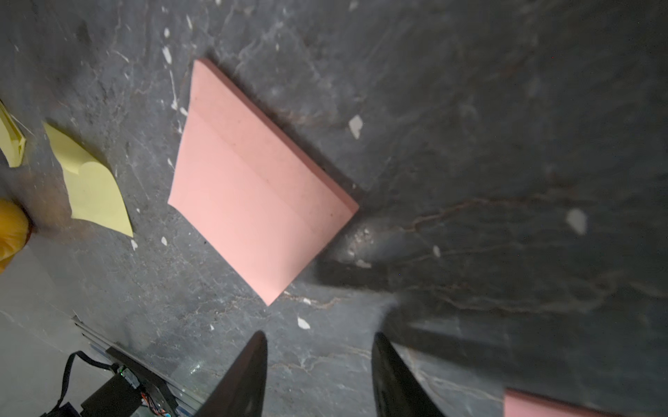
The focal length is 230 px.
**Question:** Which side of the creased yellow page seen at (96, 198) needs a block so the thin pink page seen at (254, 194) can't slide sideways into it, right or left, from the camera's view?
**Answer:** right

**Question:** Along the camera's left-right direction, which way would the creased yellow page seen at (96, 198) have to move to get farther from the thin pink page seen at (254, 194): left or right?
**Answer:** left

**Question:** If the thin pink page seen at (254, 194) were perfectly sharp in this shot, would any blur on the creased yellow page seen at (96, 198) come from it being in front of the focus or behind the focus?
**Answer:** behind the focus

